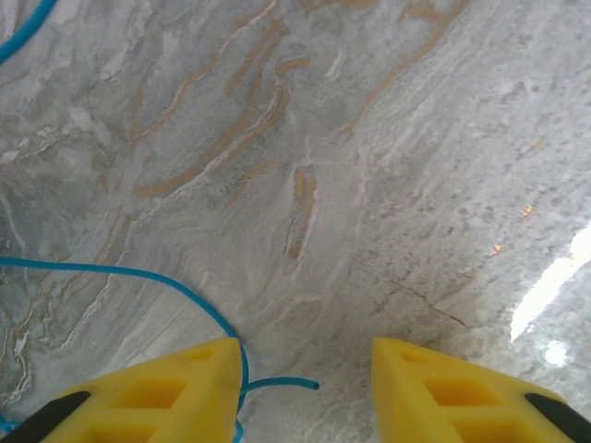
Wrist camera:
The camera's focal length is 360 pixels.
Along the viewing direction, how far away is the spot at pixel (474, 144), in inches? A rough figure will do.
3
Between the spot at pixel (536, 260) and the spot at pixel (7, 111), which is further from where the shot was taken?
spot at pixel (7, 111)
Is the distance from the camera to the spot at pixel (482, 244) smaller than the distance from the camera to the spot at pixel (78, 278)?
yes
